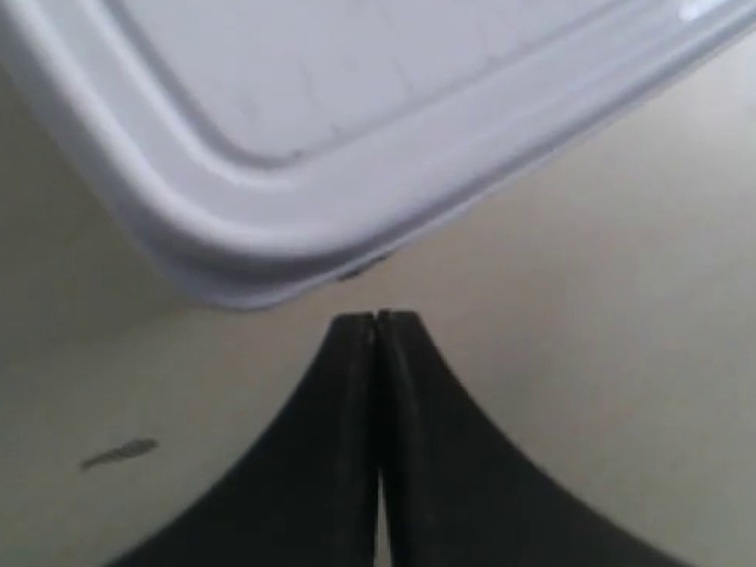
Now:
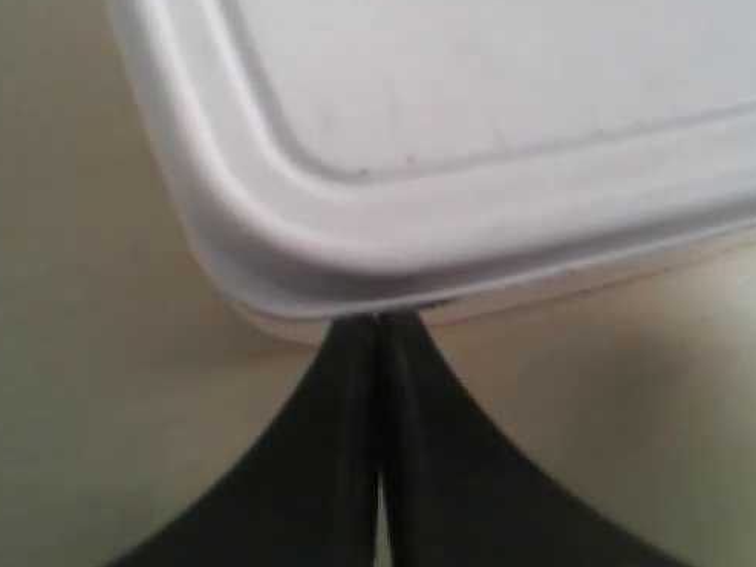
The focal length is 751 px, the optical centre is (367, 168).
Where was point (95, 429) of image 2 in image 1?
out of view
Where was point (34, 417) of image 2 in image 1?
out of view
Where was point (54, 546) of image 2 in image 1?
out of view
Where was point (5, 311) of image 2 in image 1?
out of view
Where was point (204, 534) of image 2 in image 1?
on the gripper
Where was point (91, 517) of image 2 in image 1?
out of view
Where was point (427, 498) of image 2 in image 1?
on the gripper
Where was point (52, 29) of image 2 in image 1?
out of view
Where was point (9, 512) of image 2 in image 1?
out of view
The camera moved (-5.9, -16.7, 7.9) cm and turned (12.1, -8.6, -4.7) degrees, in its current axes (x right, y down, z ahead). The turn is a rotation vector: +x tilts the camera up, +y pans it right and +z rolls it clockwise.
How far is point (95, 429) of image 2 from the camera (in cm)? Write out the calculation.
Same point in image 1: out of view, so can't triangulate
Depth ≈ 13.4 cm
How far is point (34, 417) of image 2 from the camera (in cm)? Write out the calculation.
Same point in image 1: out of view, so can't triangulate
Depth ≈ 13.3 cm
